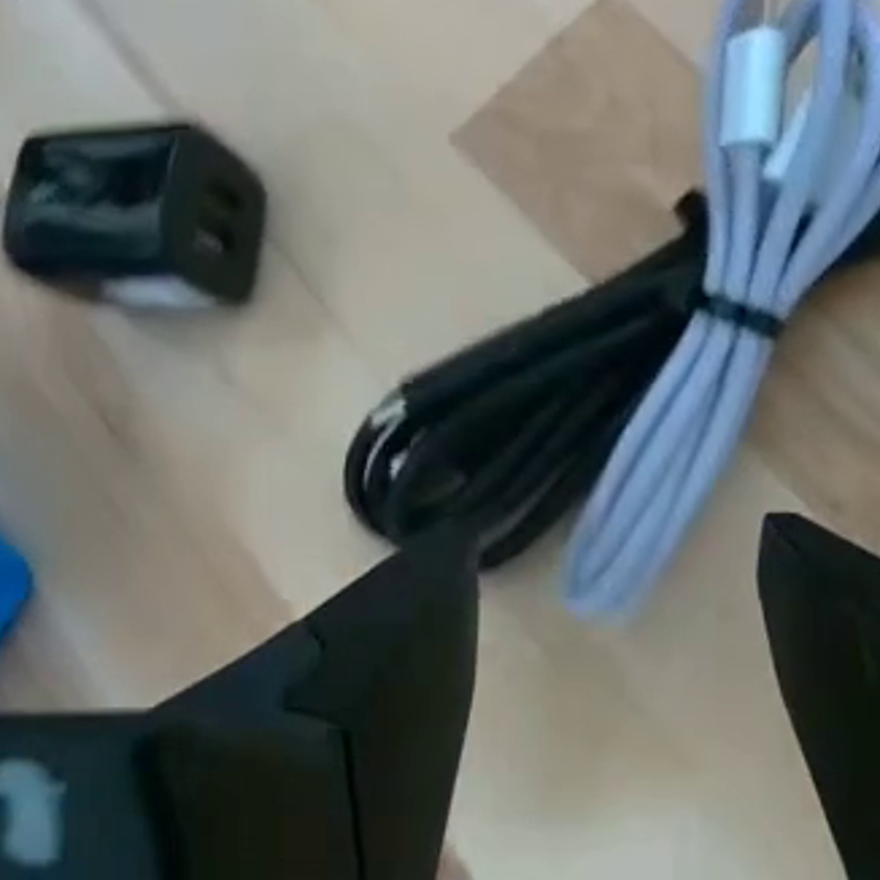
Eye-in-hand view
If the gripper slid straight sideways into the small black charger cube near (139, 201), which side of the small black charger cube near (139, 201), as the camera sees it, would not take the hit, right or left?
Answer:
left
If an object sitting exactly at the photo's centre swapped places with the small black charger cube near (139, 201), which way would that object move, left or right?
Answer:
left
